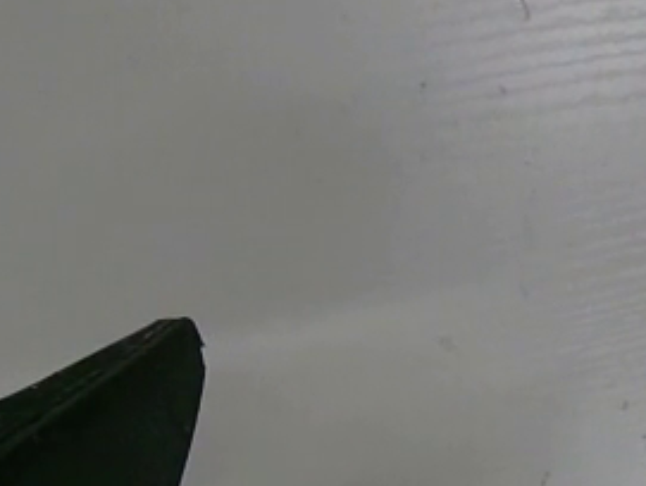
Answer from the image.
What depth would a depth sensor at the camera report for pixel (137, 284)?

approximately 258 mm

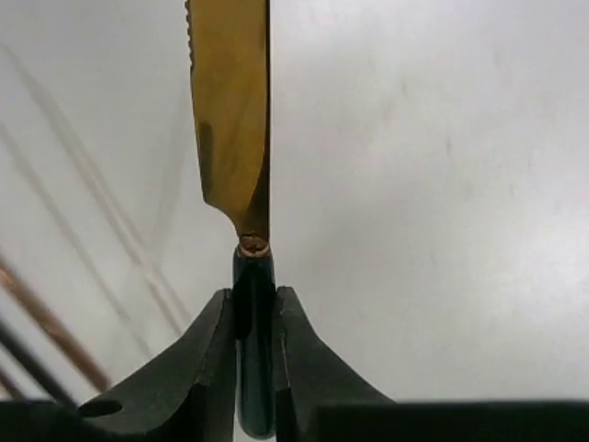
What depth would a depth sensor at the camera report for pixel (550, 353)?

approximately 278 mm

